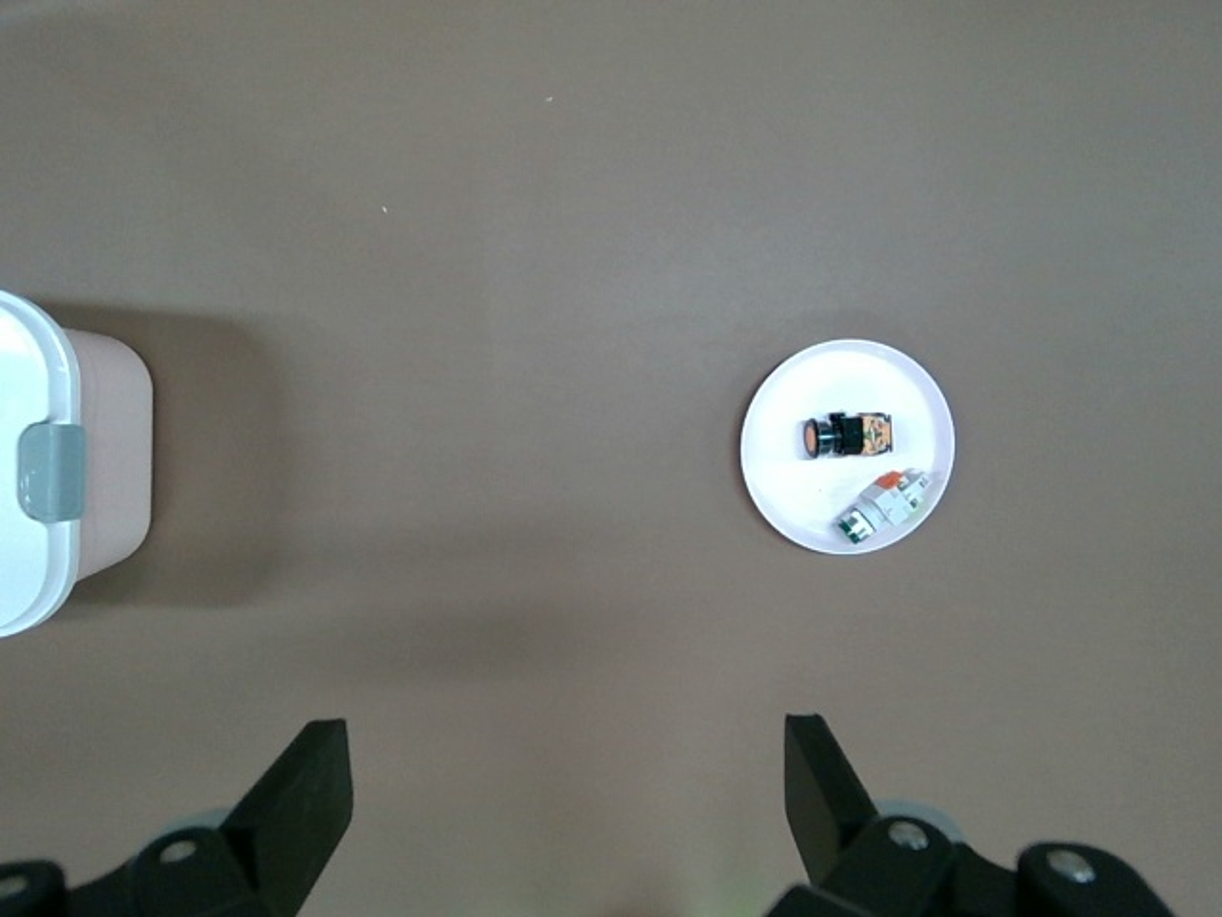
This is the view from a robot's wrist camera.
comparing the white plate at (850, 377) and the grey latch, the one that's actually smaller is the grey latch.
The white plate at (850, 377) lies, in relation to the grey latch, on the right side of it in the image.
